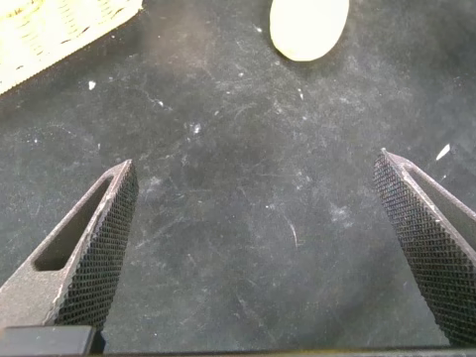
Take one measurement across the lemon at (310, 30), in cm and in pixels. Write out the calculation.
Physical size ≈ 6.5 cm
Opposite edges: (270, 30), (342, 30)
Apparent size = 342 - 270 = 72 px
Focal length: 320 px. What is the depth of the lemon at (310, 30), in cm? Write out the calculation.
Distance from the camera = focal length × physical size / apparent size = 320 × 6.5 / 72 = 28.9 cm
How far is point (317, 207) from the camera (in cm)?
26.5
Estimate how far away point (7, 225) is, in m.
0.221
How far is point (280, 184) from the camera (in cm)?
26.4
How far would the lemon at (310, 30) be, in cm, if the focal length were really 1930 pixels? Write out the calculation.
Distance from the camera = focal length × physical size / apparent size = 1930 × 6.5 / 72 = 174.2 cm
